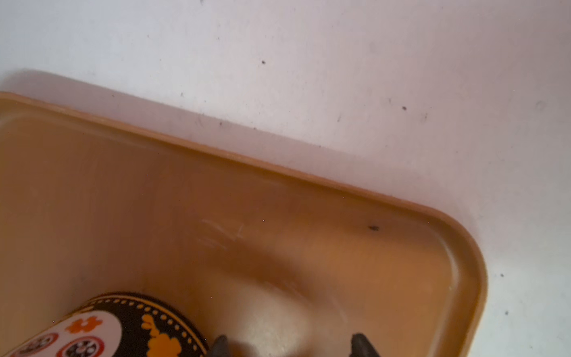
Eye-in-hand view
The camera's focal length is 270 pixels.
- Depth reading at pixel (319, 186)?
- about 5.0 inches
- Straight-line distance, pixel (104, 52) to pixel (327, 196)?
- about 5.0 inches
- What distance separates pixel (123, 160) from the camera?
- about 5.5 inches
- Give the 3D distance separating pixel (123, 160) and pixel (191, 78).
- about 2.1 inches
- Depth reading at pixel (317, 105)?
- about 5.1 inches
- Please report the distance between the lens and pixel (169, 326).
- about 5.1 inches
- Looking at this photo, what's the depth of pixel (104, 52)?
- about 5.4 inches
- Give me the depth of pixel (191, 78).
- about 5.3 inches
